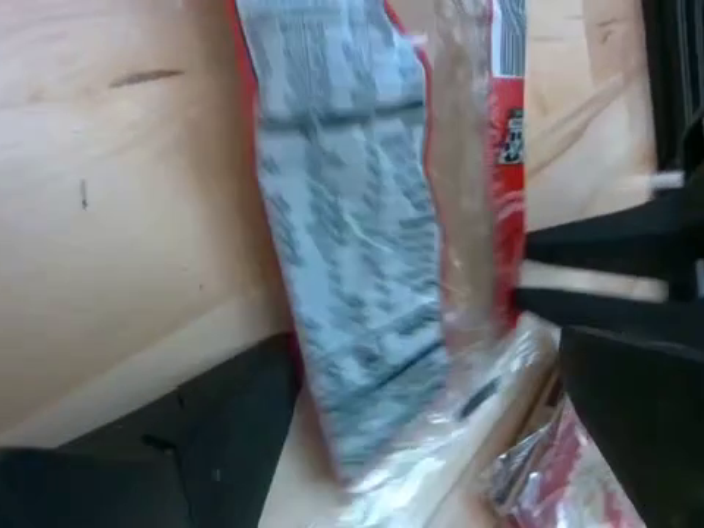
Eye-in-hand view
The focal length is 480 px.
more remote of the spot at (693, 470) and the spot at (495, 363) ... The spot at (495, 363).
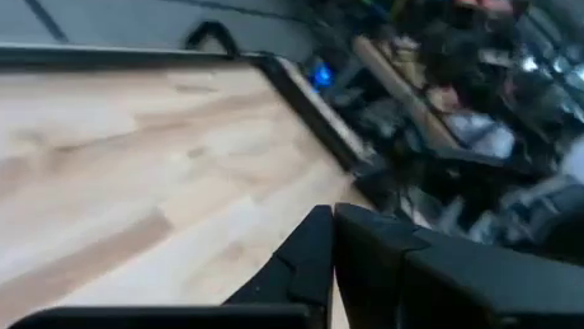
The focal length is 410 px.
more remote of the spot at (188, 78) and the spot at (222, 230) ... The spot at (188, 78).
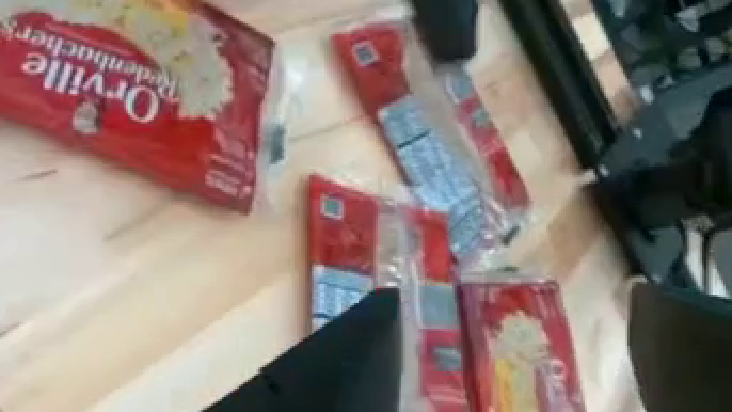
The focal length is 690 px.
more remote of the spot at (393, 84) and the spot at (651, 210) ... The spot at (651, 210).
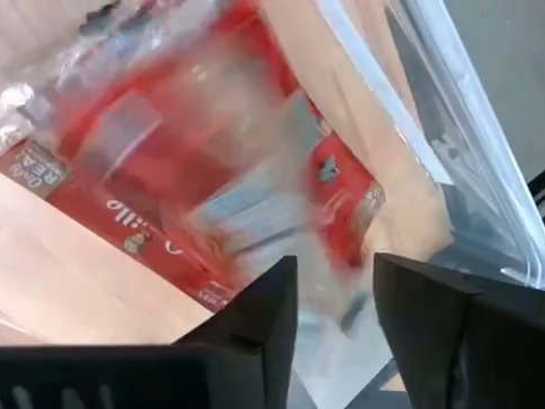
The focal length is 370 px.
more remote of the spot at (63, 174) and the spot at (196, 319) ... The spot at (196, 319).
